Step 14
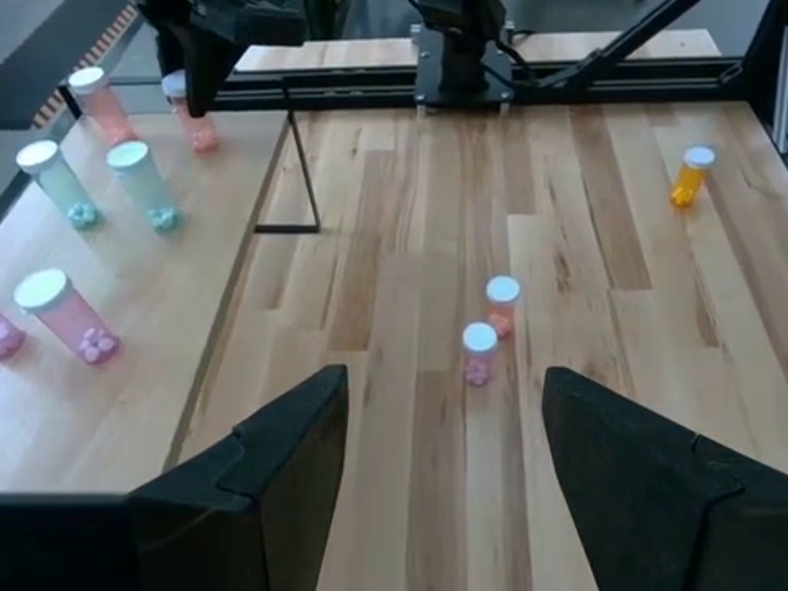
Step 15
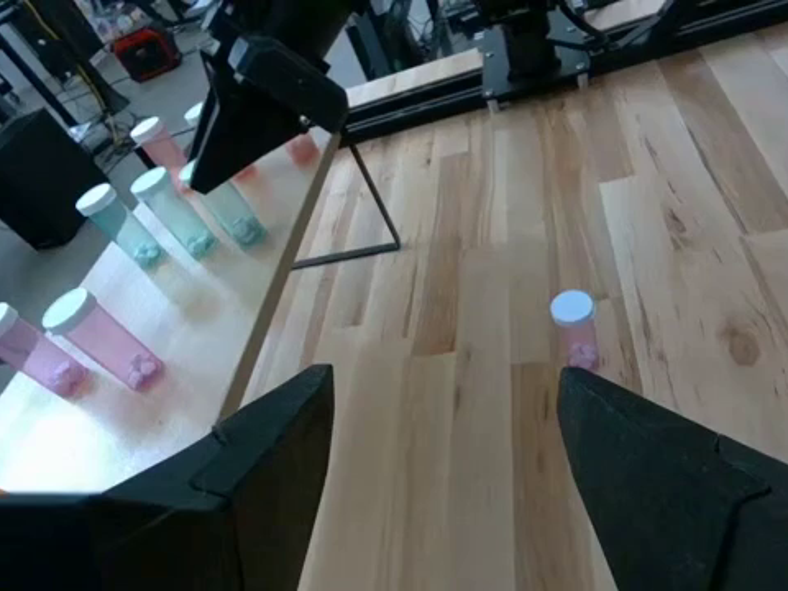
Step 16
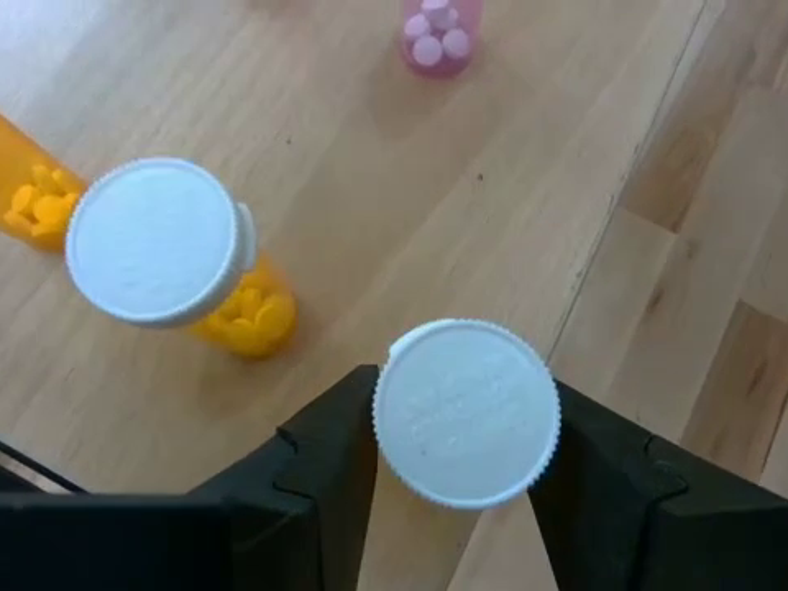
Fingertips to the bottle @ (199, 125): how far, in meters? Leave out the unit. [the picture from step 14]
0.405

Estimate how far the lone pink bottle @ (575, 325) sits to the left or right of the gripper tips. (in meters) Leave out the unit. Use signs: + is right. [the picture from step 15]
+0.096

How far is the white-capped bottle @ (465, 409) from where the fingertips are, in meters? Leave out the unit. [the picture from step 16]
0.039

